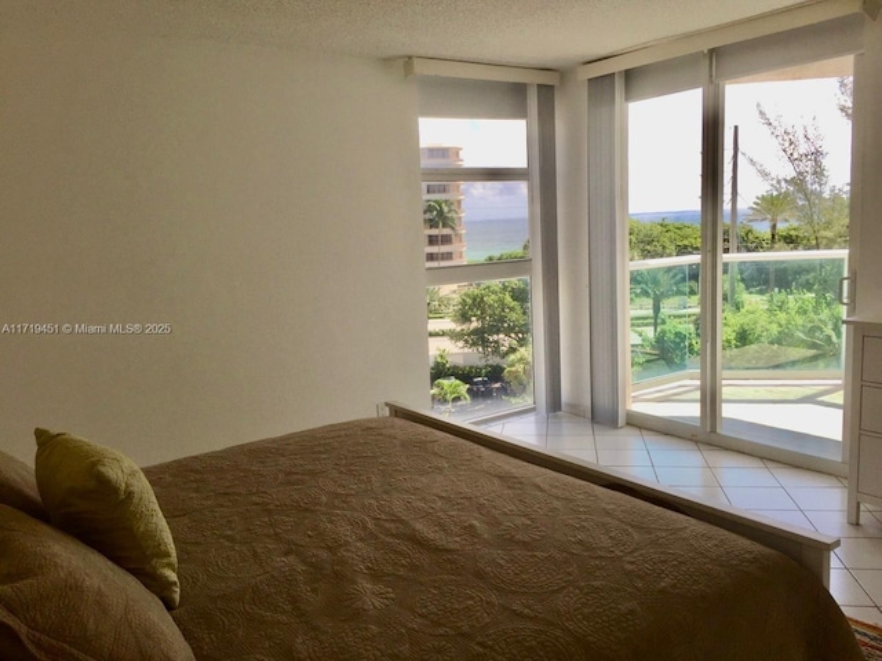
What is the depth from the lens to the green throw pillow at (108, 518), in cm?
147.3
